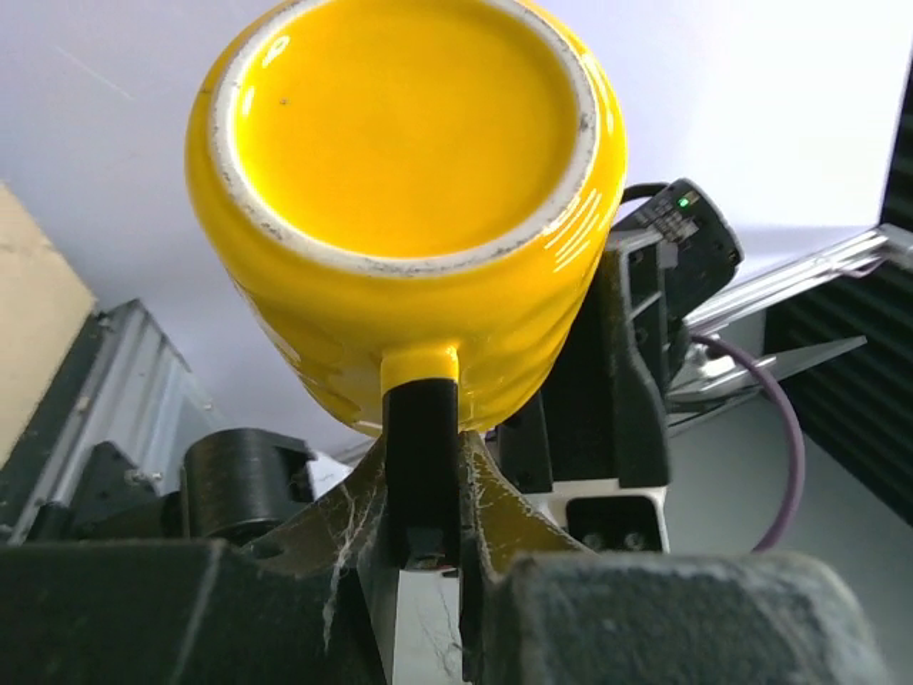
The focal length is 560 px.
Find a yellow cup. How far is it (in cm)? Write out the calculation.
Location: (407, 164)
Opposite edges: (199, 217), (611, 217)
Apparent size = 611 - 199 = 412 px
Actual size ≈ 7.0 cm
Depth = focal length · actual size / apparent size = 560 · 7.0 / 412 = 9.5 cm
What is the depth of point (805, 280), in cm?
77.5
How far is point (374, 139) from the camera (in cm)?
10.0
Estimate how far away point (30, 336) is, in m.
0.400
